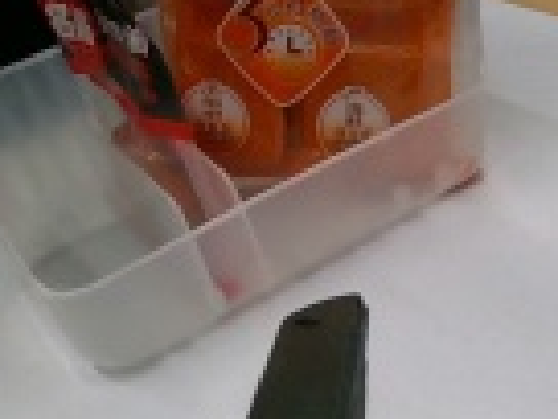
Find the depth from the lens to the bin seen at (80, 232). 0.481 meters
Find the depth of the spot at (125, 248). 0.464 meters
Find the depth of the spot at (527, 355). 0.328 meters
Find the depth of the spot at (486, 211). 0.414 meters
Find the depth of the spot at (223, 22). 0.428 meters
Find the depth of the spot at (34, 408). 0.378 meters
